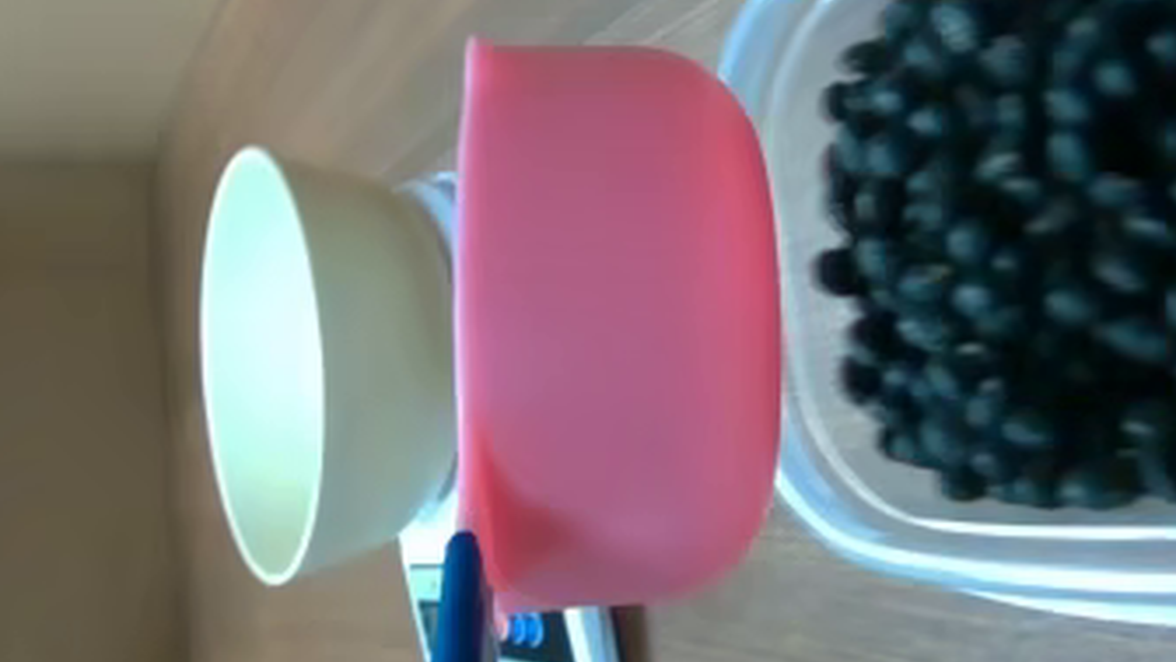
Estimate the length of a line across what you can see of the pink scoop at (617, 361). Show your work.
Actual span ≈ 6.5 cm
Edges: (617, 50), (617, 600)
Span in the image = 600 - 50 = 550 px
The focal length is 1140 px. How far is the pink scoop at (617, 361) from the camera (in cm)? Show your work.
Depth = focal length × actual span / span in the image = 1140 × 6.5 / 550 = 13.5 cm
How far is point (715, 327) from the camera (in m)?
0.128
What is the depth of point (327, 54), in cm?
65.7
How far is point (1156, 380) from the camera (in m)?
0.168
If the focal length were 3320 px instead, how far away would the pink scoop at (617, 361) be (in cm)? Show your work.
Depth = focal length × actual span / span in the image = 3320 × 6.5 / 550 = 39.2 cm
